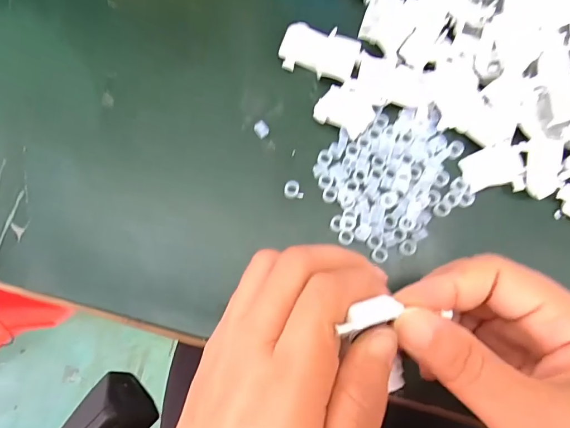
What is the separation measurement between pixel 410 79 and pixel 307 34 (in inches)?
2.84

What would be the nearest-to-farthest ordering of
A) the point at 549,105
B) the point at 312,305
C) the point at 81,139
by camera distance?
the point at 312,305 → the point at 549,105 → the point at 81,139

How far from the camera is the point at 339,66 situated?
0.25m

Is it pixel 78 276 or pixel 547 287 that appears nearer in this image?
pixel 547 287

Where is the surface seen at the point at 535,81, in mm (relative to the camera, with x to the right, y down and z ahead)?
(147, -78, 231)

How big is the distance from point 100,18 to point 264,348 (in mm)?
257

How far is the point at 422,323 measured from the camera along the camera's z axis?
0.15 metres

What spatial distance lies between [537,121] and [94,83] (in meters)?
0.28

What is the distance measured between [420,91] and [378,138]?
0.04 meters

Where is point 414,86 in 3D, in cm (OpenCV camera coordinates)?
(8.1, -7.9, 24.4)

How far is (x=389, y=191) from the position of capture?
23.4 cm

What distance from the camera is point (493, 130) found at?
0.24m

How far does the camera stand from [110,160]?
25.3cm

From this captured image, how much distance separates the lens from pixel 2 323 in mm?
794

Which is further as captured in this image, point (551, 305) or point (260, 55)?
point (260, 55)

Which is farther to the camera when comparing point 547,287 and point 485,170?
point 485,170

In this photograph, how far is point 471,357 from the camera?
0.14m

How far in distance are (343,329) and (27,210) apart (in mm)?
214

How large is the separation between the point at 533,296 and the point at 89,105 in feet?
0.89

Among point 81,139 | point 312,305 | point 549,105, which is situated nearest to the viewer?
point 312,305

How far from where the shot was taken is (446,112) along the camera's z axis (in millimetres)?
241

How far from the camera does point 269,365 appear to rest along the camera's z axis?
143 millimetres

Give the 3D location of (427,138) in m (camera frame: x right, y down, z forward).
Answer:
(0.088, -0.047, 0.243)
